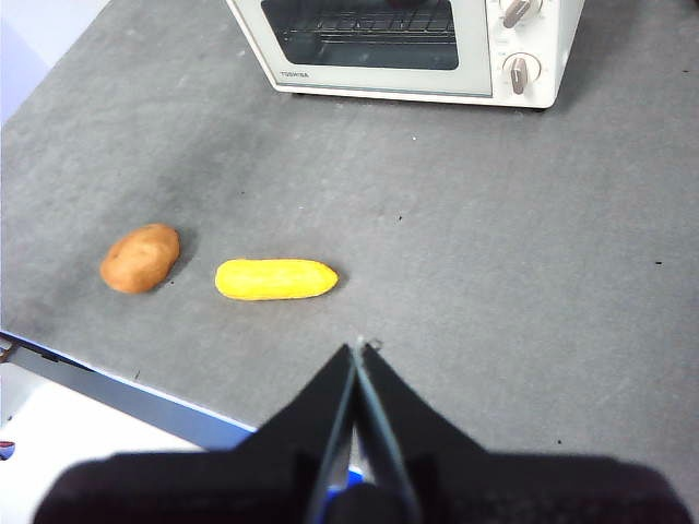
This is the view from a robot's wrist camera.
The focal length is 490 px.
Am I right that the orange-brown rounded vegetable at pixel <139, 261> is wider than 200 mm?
No.
